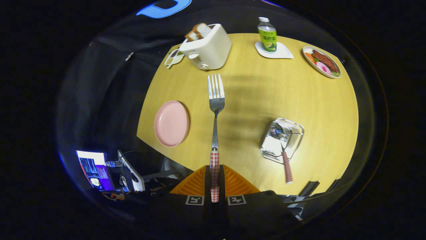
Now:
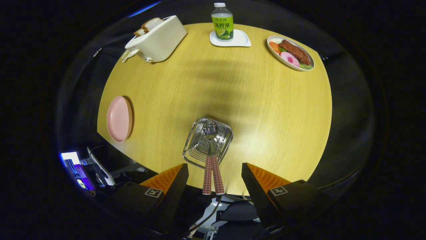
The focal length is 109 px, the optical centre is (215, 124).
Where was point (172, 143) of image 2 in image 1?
[236, 147]
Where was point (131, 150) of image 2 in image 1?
[180, 156]
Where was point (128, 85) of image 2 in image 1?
[181, 91]
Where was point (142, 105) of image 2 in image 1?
[201, 110]
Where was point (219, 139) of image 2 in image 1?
[282, 141]
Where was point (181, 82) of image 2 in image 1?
[242, 89]
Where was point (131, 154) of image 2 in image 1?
[180, 160]
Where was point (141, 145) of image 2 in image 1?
[198, 150]
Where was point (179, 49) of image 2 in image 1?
[230, 59]
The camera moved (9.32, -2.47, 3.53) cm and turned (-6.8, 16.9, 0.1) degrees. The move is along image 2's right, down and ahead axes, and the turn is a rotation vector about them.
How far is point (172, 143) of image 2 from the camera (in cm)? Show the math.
Same point in image 1: (236, 147)
Lens distortion: too large to triangulate
Depth ≈ 30.5 cm
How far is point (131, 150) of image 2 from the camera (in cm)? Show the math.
Same point in image 1: (180, 156)
Lens distortion: too large to triangulate
Depth ≈ 33.4 cm
